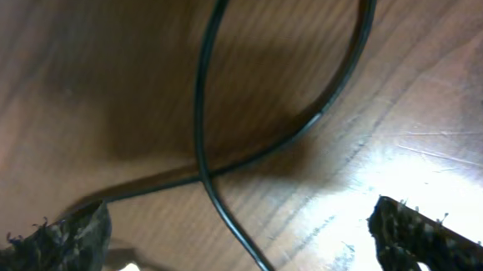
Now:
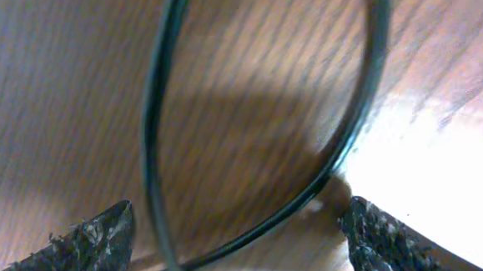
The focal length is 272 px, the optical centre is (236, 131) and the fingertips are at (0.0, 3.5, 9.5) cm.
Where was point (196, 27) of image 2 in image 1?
[236, 1]
